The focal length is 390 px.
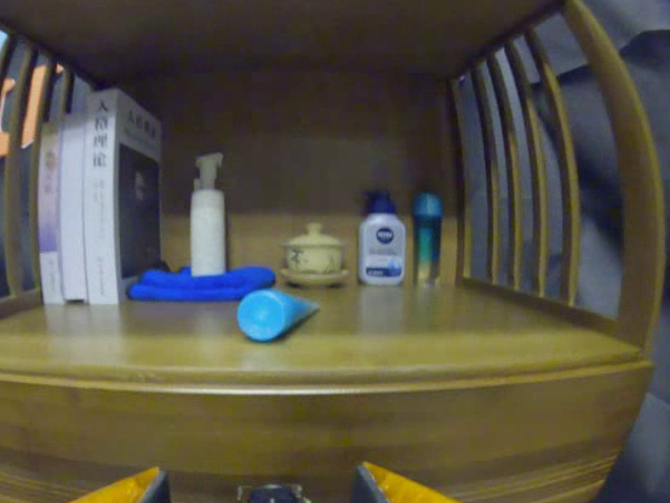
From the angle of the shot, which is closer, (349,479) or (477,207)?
(349,479)

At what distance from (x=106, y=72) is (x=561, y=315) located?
646mm

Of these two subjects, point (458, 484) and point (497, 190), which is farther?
point (497, 190)

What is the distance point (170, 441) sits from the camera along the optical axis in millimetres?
160

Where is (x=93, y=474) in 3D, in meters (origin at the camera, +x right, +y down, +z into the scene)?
(-0.131, 0.139, 0.151)

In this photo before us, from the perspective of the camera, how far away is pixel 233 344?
0.725 ft

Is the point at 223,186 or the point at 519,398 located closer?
the point at 519,398

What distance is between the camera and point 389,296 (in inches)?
16.55

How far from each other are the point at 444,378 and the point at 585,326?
18.4 centimetres

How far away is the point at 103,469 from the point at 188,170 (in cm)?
45.0

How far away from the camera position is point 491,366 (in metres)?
0.19

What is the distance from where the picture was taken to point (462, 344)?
0.23 meters

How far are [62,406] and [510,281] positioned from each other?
1.426 feet

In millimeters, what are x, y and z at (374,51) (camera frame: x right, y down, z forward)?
(69, -317, 464)

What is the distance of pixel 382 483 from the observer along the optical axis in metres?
0.12

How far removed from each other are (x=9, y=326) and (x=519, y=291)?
1.624ft

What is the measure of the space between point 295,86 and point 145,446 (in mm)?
535

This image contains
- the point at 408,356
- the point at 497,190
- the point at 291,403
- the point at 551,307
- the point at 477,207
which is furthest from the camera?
the point at 477,207

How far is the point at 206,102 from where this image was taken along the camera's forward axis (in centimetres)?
50.3

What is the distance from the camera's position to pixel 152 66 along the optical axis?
1.482 feet

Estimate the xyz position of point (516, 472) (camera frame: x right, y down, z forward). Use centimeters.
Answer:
(12.3, 14.5, 18.6)

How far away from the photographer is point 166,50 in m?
0.42

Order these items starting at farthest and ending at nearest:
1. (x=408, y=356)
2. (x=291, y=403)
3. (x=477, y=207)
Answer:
(x=477, y=207) → (x=408, y=356) → (x=291, y=403)
